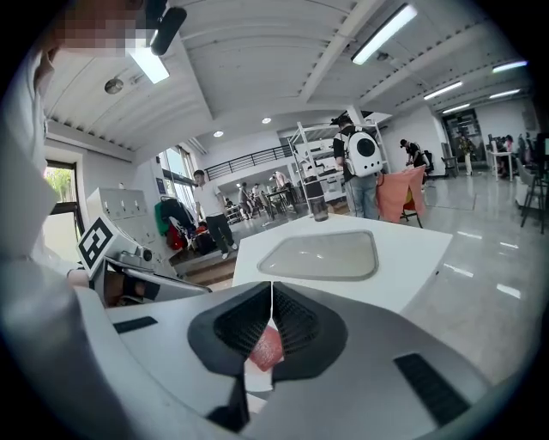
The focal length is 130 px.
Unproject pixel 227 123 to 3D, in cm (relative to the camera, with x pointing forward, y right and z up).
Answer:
(211.8, -89.7, 183.6)

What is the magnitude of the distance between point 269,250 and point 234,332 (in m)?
0.49

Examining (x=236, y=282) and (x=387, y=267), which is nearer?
(x=387, y=267)

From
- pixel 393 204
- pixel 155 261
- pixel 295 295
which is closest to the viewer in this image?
pixel 295 295

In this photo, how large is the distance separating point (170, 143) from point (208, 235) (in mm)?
2037

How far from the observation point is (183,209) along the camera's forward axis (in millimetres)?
2862

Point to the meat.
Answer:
[268, 349]

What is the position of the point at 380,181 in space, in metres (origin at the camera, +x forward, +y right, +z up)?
(1.186, 1.194, 0.404)

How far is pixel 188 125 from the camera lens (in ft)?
6.16

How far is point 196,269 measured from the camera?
213.0 cm

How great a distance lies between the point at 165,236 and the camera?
2.42 metres

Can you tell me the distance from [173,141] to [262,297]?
3.09m

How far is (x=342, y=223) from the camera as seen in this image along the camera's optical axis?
570 millimetres

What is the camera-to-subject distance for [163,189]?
2877mm

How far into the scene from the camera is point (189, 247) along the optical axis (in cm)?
272.8

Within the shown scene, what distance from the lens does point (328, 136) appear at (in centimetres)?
234.5

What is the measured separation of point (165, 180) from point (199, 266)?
2909 mm

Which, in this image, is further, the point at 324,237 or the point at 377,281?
the point at 324,237
